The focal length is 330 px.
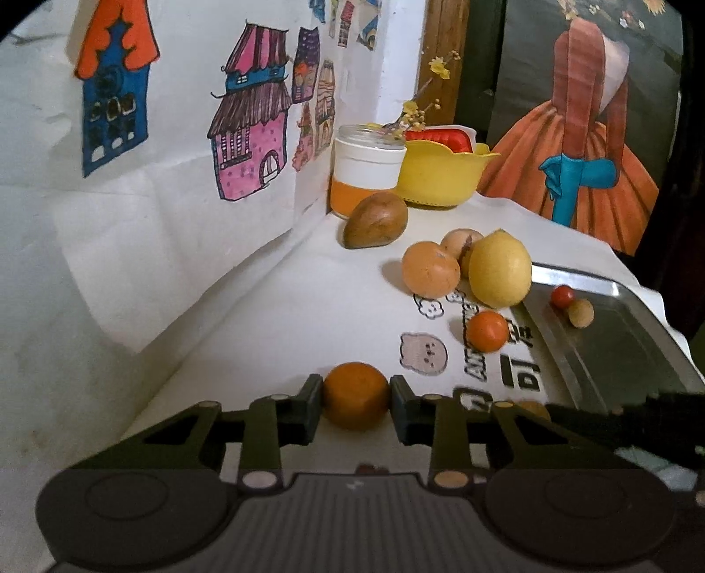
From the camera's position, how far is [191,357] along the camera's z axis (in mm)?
175

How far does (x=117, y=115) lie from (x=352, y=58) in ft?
1.131

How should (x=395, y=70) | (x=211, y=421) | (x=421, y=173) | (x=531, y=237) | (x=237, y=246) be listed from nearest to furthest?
(x=211, y=421) → (x=237, y=246) → (x=421, y=173) → (x=531, y=237) → (x=395, y=70)

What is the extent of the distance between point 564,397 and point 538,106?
0.778m

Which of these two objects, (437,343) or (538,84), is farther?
(538,84)

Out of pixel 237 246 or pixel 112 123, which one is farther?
pixel 237 246

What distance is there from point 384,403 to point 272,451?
0.080 metres

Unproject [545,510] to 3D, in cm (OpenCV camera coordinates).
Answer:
(3.4, 3.7, 4.3)

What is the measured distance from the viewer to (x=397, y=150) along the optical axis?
1.083 feet

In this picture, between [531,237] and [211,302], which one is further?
[531,237]

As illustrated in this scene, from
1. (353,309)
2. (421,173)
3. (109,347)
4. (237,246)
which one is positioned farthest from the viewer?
(421,173)

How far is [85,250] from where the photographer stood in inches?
3.62

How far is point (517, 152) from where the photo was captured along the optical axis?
0.700 m

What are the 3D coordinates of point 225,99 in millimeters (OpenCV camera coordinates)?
(-70, -111, 139)

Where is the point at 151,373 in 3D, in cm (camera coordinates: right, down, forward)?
(-10.8, 3.5, 14.6)

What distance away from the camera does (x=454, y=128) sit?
390 mm

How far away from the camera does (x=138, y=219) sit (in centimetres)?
11.5

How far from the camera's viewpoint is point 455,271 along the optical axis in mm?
248

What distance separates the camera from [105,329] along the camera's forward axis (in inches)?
3.81

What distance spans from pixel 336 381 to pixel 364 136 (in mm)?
298

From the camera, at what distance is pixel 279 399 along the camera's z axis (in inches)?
4.11

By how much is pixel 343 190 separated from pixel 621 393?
1.137 ft

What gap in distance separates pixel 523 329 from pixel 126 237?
270 millimetres
